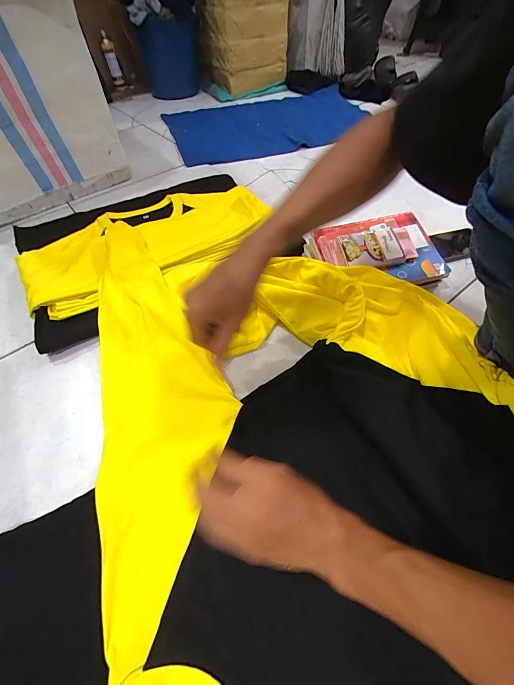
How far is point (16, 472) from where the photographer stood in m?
0.373

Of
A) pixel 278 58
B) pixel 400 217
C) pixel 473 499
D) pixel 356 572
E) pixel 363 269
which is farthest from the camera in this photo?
pixel 278 58

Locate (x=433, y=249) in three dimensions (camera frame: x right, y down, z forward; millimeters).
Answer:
(326, -172, 543)

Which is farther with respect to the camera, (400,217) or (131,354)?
(400,217)

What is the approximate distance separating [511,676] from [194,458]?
0.291 meters

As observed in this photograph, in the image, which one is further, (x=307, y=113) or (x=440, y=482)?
(x=307, y=113)

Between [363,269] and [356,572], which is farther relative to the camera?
[363,269]

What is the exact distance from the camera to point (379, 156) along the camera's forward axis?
1.057 ft

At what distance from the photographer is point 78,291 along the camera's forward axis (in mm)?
505

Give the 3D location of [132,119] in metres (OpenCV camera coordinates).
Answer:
(-0.502, -0.900, 1.185)

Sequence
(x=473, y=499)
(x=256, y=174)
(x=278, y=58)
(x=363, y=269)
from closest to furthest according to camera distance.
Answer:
1. (x=473, y=499)
2. (x=363, y=269)
3. (x=256, y=174)
4. (x=278, y=58)

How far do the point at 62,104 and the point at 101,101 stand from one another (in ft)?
0.369

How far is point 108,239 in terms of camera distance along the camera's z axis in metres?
0.559

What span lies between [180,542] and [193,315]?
241mm

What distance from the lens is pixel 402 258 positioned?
0.524 meters

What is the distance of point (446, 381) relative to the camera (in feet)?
1.121

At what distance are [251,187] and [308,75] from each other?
98.4 cm

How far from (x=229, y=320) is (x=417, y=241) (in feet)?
1.408

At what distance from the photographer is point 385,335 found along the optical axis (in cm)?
44.9

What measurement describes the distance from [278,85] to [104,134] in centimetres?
102.0

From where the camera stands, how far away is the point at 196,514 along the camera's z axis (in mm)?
322

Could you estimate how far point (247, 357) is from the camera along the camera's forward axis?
464mm

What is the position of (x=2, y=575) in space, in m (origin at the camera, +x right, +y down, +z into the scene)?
(-0.251, 0.229, 0.290)
